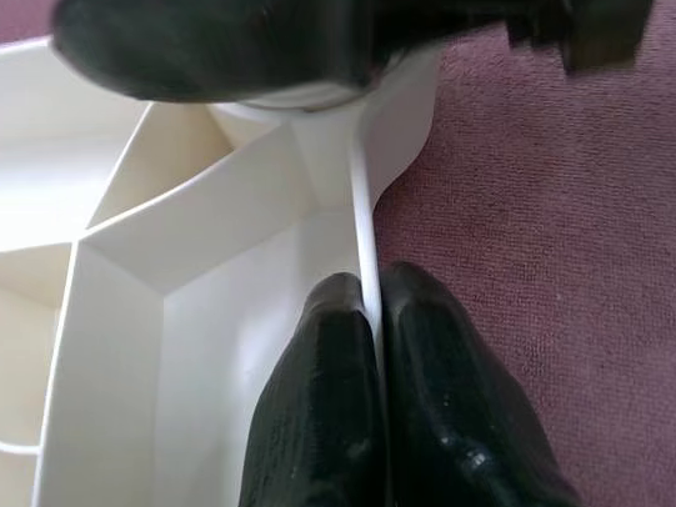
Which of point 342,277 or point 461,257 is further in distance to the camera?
point 461,257

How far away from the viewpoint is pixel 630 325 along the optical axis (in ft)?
0.401

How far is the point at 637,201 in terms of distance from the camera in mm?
133

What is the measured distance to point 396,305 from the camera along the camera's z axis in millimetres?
76

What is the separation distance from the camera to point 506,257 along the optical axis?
0.442 ft

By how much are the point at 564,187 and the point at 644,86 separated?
39 mm

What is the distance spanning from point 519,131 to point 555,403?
0.247ft

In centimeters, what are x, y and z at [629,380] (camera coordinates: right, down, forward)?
(6.6, 2.9, 11.8)

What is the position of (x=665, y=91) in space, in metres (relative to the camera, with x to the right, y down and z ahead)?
(0.090, -0.045, 0.142)

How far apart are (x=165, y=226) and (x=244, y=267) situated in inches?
1.12

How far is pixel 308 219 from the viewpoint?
0.151 metres

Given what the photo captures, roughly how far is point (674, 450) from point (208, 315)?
0.117 metres

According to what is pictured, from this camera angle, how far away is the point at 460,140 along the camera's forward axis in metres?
0.150

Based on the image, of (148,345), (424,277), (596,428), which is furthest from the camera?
(148,345)

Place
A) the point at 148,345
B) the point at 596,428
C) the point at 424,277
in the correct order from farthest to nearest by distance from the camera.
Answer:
1. the point at 148,345
2. the point at 596,428
3. the point at 424,277

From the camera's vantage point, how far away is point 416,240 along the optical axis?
0.141 metres

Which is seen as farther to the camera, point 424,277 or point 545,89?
point 545,89

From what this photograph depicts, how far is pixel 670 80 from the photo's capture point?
143 mm

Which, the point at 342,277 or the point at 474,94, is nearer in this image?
the point at 342,277

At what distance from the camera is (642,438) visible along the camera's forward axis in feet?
0.370

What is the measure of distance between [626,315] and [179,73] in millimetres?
113

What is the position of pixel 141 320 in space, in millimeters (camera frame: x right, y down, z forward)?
(-55, 19, 141)

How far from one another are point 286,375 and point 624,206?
0.353ft
